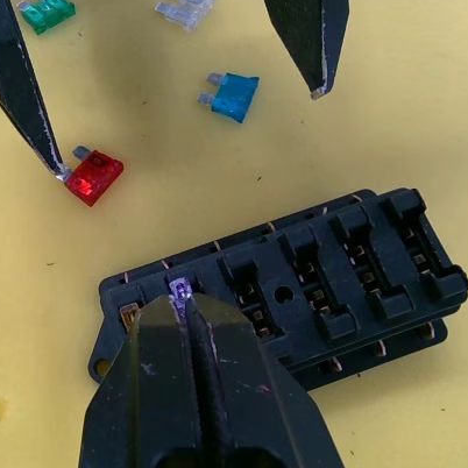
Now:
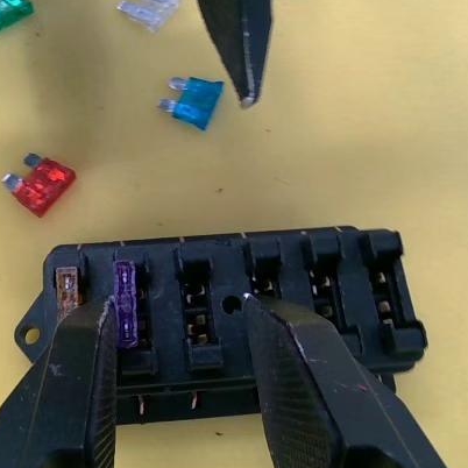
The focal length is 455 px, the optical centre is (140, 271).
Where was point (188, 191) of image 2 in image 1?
[229, 180]
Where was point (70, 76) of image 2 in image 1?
[112, 73]
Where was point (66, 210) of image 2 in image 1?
[116, 199]
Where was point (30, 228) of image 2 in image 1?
[82, 217]
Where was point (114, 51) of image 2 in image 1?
[153, 50]
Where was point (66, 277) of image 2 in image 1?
moved
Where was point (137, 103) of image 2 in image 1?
[178, 98]
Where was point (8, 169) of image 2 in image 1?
hidden
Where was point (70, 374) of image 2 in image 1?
on the gripper
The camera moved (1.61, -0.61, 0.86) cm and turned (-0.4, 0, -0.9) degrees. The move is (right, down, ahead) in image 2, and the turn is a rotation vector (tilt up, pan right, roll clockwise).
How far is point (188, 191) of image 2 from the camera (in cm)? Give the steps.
Match in image 1: (229, 180)
Lens distortion: small
With the camera's turn undone = (229, 180) rotated by (0.4, 0, 0.9) degrees = (231, 178)
Shift in x = 231 − 188 = 43 px
Pixels from centre = 231 − 140 = 91 px
Depth = (focal length × move right − pixels from centre × move ahead) / shift = (455 × 1.61 − 91 × 0.86) / 43 = (732.55 − 78.26) / 43 = 654.29 / 43 = 15.2 cm
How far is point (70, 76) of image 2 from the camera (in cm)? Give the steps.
Match in image 1: (112, 73)
Lens distortion: small
With the camera's turn undone = (112, 73) rotated by (0.4, 0, 0.9) degrees = (115, 69)
Shift in x = 115 − 70 = 45 px
Pixels from centre = 115 − 140 = -25 px
Depth = (focal length × move right − pixels from centre × move ahead) / shift = (455 × 1.61 − (-25) × 0.86) / 45 = (732.55 − (-21.5)) / 45 = 754.05 / 45 = 16.8 cm
